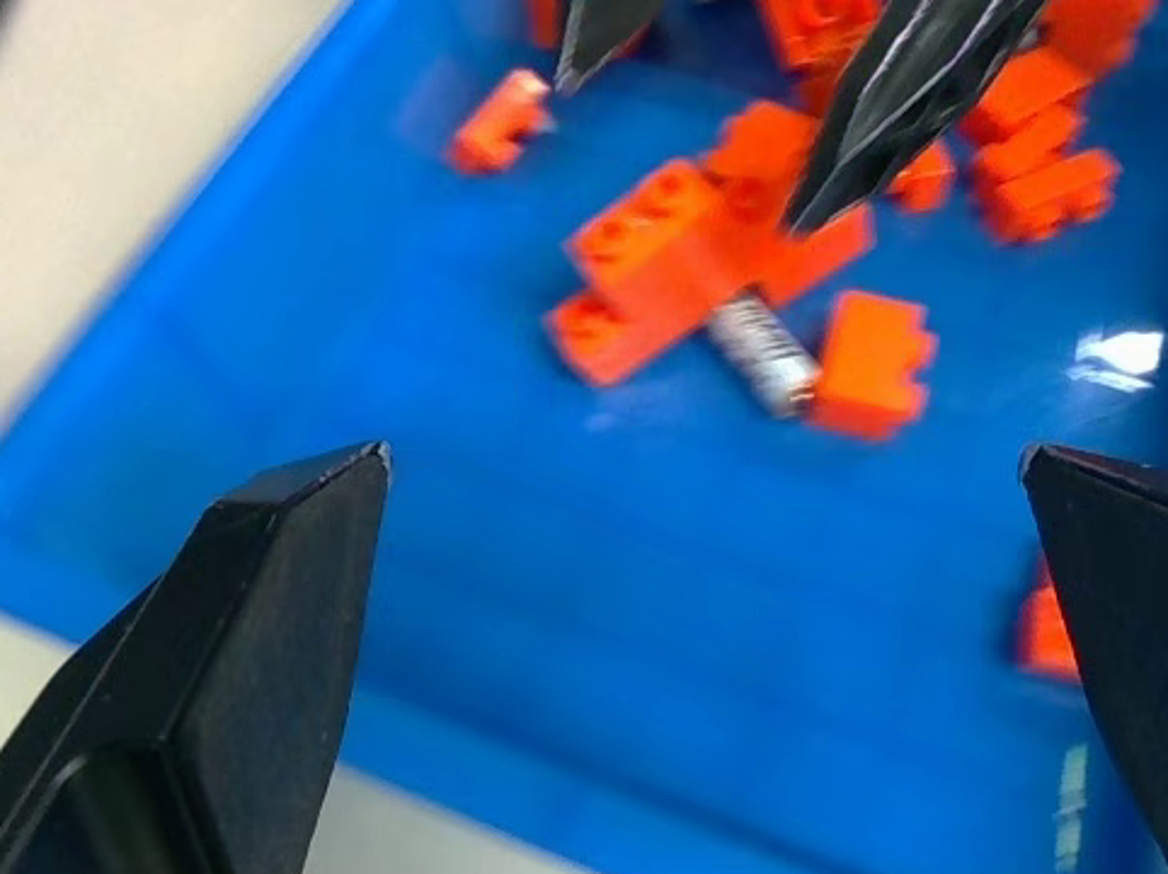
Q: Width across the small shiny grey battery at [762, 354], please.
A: 1.4 centimetres
